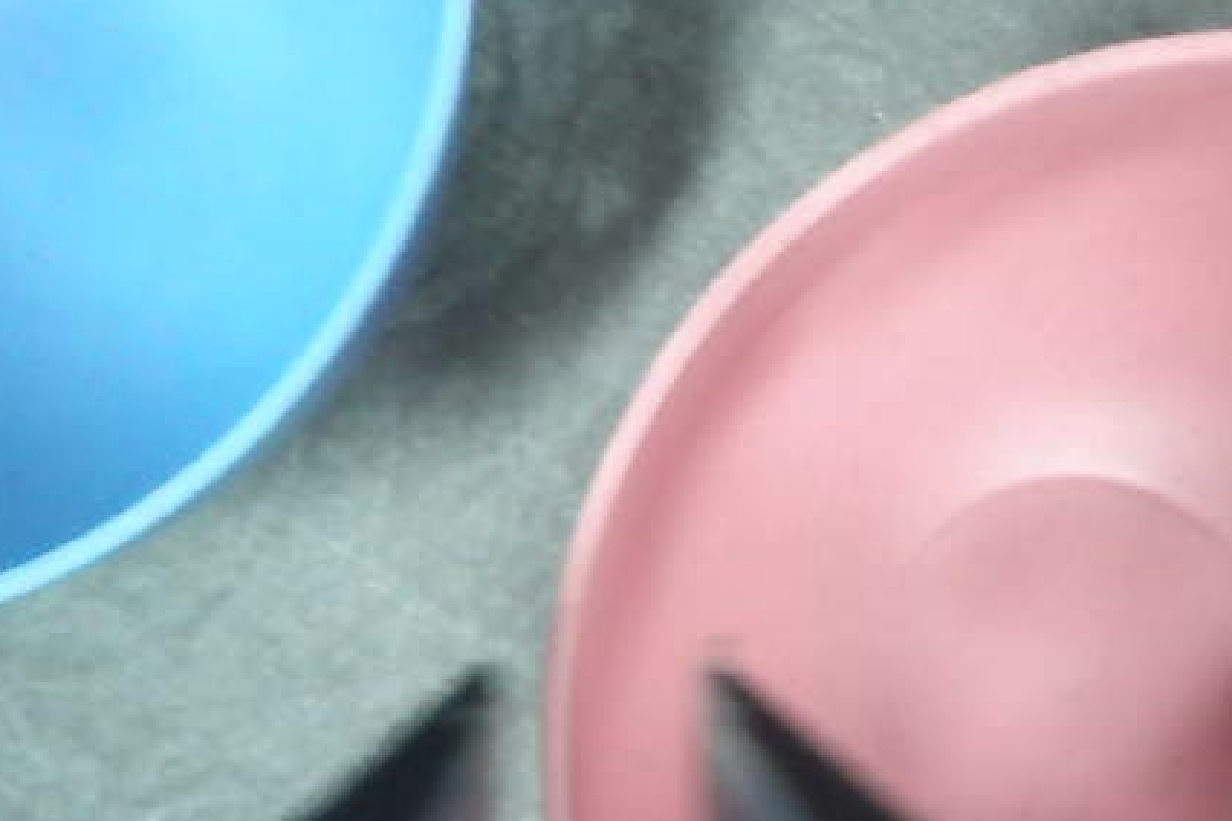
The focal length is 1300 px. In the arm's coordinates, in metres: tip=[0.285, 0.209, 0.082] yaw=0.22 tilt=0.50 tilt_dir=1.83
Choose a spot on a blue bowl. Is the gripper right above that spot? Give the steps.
Blue bowl: at (65, 56)
Spot straight below the gripper: (603, 692)
Offset right in the image: about -0.085 m
Offset up in the image: about 0.093 m
Image right, in the arm's axes = (cos(yaw), sin(yaw)) = (cos(0.22), sin(0.22)) = (0.976, 0.218)
Image up, in the arm's axes = (-sin(yaw), cos(yaw)) = (-0.218, 0.976)
Move = offset right * image right + offset up * image up = -0.085 * (0.976, 0.218) + 0.093 * (-0.218, 0.976) = (-0.103, 0.072) m
Target = tip + move = (0.285, 0.209) + (-0.103, 0.072) = (0.182, 0.281) m
Length of the move = sqrt((-0.103)^2 + 0.072^2) = 0.126 m
Lined up (within 0.02 m)? 0.126 >= 0.02, so no
